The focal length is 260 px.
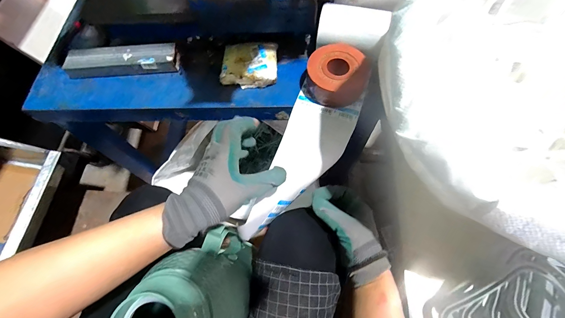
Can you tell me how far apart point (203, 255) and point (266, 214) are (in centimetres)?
11.3

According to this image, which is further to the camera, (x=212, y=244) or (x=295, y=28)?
(x=295, y=28)

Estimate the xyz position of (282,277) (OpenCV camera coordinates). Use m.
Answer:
(0.000, 0.167, 0.372)

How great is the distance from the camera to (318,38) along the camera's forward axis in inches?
17.82

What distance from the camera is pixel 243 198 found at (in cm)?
31.6

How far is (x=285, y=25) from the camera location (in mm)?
443

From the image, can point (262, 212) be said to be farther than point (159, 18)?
No

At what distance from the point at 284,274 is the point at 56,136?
117.7cm

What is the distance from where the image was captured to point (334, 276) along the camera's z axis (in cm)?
39.6

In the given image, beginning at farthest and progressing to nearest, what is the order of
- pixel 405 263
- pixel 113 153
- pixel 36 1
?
pixel 113 153
pixel 36 1
pixel 405 263

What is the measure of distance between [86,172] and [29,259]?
43.31 inches

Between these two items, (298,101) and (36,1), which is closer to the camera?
(298,101)

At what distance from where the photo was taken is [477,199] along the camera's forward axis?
0.21 meters

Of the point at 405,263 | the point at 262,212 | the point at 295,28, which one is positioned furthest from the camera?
the point at 405,263

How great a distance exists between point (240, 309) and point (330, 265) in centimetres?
15.0

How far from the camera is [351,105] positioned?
455 millimetres

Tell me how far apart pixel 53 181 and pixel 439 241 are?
1.06m

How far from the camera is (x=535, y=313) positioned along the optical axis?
0.34 m

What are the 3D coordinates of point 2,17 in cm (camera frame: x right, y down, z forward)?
(-85.1, -43.1, 79.9)

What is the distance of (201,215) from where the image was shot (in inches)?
11.70

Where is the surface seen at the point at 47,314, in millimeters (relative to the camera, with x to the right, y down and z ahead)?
(-232, 154, 260)

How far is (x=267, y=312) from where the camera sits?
0.36 meters

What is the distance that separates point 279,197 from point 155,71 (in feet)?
1.09
